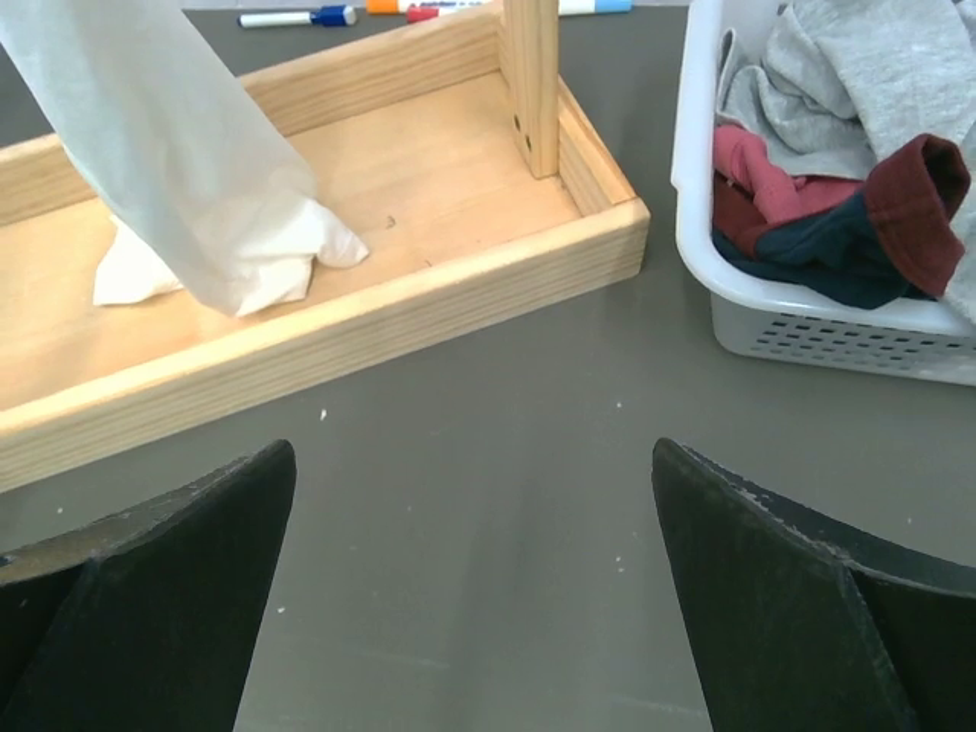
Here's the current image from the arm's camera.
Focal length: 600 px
Input: Does the part of the white plastic bag at pixel column 199, row 176 fall inside the right half of the frame?
Output: no
Input: Should a rope on the white plastic bag at pixel column 199, row 176 be pulled rightwards to centre it in the frame?
Output: yes
